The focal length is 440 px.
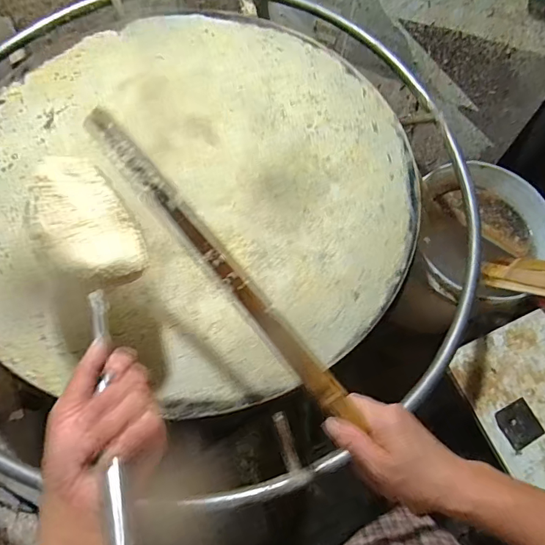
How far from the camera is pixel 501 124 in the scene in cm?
89.7

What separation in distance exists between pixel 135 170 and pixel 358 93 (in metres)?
0.421

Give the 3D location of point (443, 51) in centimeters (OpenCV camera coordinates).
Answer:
(34.0, -43.8, 85.5)

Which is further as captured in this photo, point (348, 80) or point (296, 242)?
point (348, 80)

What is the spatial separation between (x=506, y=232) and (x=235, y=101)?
597mm

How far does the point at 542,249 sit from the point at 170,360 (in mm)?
739

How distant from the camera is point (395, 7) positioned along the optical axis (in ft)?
2.745

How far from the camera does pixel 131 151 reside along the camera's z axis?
413 millimetres

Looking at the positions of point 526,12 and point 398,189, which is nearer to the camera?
point 398,189

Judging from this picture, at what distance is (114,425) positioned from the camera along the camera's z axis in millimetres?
296

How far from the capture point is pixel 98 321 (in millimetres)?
380

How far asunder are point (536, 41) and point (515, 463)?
710 millimetres

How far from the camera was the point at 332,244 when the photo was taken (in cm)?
57.3

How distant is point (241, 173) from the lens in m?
0.608

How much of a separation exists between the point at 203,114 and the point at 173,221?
0.292 meters

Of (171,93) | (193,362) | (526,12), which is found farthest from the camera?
(526,12)

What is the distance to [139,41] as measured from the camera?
27.07 inches

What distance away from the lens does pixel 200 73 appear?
26.47 inches

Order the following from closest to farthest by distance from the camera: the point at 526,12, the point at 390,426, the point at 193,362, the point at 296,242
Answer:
1. the point at 390,426
2. the point at 193,362
3. the point at 296,242
4. the point at 526,12

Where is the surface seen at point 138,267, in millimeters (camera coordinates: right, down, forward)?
(-126, -5, 413)

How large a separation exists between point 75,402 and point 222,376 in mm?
214

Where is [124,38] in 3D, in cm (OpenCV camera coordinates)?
(-23.3, -37.0, 69.0)

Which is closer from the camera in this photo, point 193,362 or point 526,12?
point 193,362
